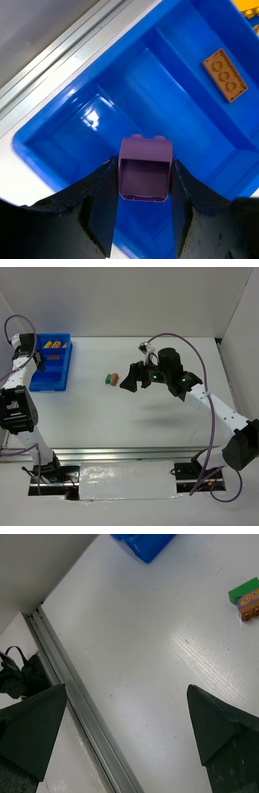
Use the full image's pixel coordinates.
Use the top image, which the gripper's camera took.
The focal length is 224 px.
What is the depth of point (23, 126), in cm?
18.8
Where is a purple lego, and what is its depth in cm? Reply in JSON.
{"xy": [145, 173], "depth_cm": 13.9}
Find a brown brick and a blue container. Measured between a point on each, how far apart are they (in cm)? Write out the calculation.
Brown brick: pixel (225, 74), depth ≈ 29.1 cm
Blue container: pixel (159, 74), depth ≈ 28.4 cm
Difference in the image plane ≈ 8.7 cm
Depth difference = 29.1 - 28.4 = 0.7 cm
Total distance = √(difference in the image plane² + depth difference²) = √(8.7² + 0.7²) = 8.7 cm
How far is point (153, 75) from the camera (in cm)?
28.3
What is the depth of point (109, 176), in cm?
11.3
